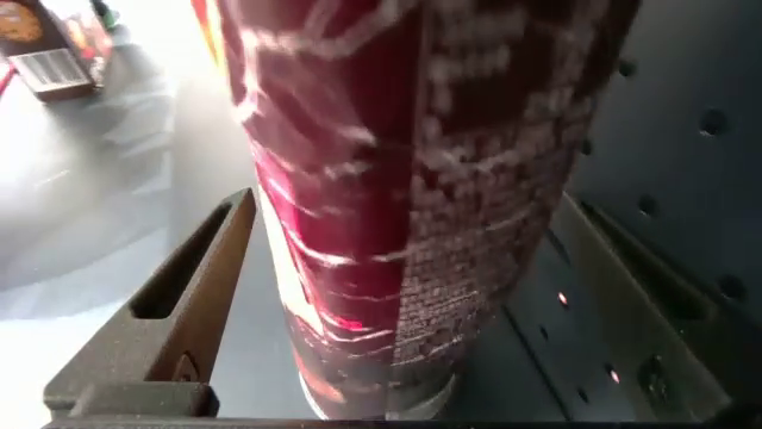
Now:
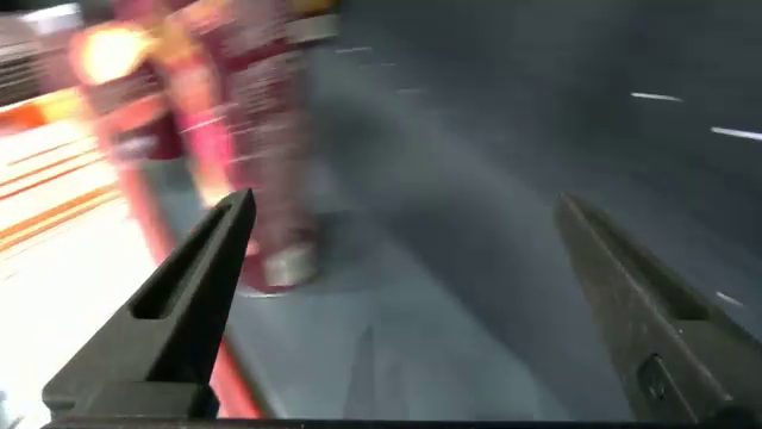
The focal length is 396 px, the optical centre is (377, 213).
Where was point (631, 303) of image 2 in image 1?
on the gripper
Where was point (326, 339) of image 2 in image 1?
out of view
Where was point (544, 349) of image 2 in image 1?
out of view
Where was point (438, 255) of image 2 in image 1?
out of view
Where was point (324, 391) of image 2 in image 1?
out of view
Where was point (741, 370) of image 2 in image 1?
on the gripper
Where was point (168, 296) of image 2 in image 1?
on the gripper
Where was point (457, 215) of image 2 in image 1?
out of view
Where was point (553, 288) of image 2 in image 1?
out of view
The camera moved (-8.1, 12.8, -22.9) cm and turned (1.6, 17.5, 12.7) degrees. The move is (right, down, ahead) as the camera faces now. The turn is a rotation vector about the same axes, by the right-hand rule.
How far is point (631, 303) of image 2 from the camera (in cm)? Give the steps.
Match in image 1: it moves with the camera, so can't triangulate
Depth by eye ≈ 8.5 cm
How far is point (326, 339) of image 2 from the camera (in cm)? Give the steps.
Match in image 1: out of view, so can't triangulate
Depth by eye ≈ 27.1 cm
